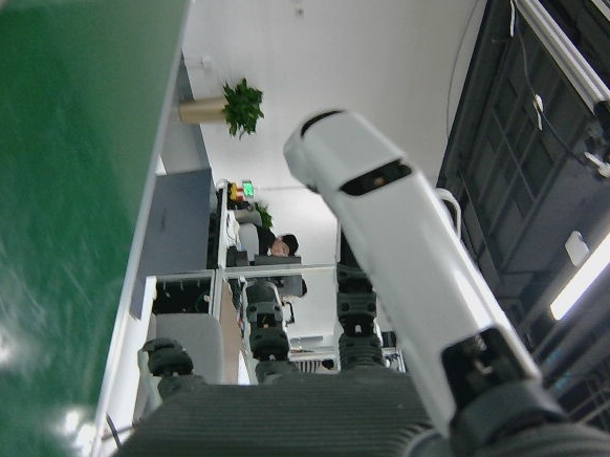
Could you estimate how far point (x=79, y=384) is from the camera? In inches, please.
Somewhere near 12.8 inches.
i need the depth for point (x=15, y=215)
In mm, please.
The depth is 264 millimetres.
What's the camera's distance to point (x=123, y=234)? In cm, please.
It's about 44.5 centimetres away.
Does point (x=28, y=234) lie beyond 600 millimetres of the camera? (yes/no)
no
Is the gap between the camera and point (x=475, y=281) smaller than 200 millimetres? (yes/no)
yes
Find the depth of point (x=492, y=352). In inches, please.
Roughly 3.9 inches.
